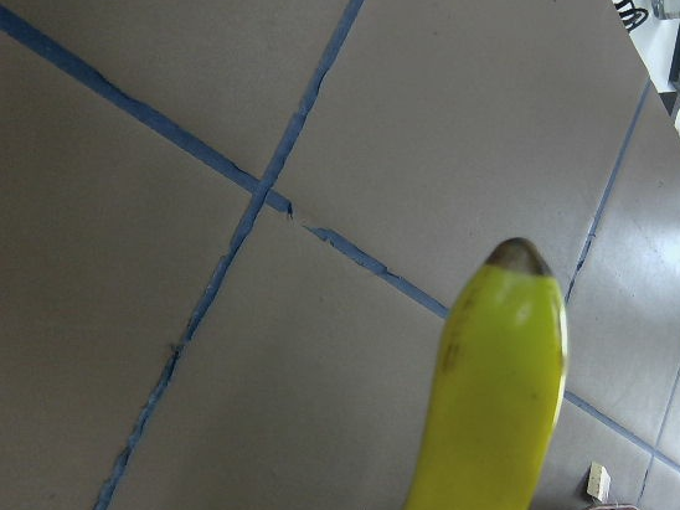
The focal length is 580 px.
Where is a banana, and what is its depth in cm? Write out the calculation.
Position in the image: (503, 348)
Edges: (430, 396), (551, 433)
Size in pixels = √((551 − 430)² + (433 − 396)²) = 127 px
Physical size ≈ 3.2 cm
Distance from the camera = focal length × physical size / size in pixels = 580 × 3.2 / 127 = 14.6 cm
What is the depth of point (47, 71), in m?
0.277
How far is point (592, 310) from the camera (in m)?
0.692
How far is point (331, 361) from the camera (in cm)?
42.4
